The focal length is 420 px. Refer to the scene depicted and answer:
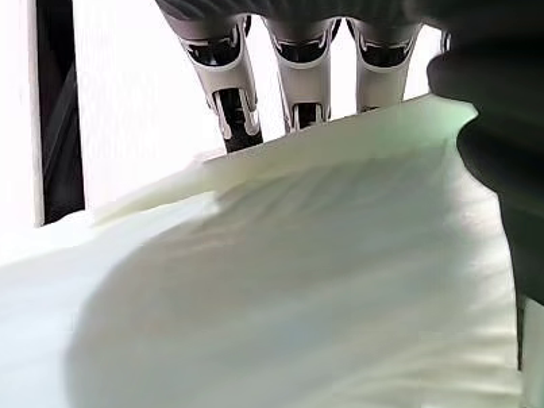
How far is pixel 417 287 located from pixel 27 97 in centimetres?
13.5

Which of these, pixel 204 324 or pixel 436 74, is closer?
pixel 436 74

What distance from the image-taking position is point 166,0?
90 mm

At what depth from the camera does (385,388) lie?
10.5 centimetres

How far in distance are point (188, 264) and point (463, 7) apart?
0.290ft

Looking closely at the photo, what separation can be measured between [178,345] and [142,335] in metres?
0.011

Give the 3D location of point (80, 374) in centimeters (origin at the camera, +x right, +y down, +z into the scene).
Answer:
(-5.0, 4.6, 11.9)

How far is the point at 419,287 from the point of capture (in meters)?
0.108

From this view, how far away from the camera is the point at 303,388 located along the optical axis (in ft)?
0.344

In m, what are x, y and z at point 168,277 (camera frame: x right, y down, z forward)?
(-0.027, 0.020, 0.116)

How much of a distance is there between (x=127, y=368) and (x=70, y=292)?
0.083 ft

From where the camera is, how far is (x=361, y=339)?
0.105 meters

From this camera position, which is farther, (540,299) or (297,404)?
(297,404)

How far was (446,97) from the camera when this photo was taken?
6.1cm

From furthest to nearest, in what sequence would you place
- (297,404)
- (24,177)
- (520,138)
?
(24,177)
(297,404)
(520,138)

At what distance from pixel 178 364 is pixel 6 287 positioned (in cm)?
5.0

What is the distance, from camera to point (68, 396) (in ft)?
0.386

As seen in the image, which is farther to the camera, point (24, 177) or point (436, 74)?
point (24, 177)

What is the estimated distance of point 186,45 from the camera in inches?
4.40

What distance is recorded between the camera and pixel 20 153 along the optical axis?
0.148m

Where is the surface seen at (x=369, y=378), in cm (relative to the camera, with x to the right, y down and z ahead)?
(2.5, 4.6, 10.4)

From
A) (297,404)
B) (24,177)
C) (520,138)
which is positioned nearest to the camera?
(520,138)

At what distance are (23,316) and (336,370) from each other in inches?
3.28
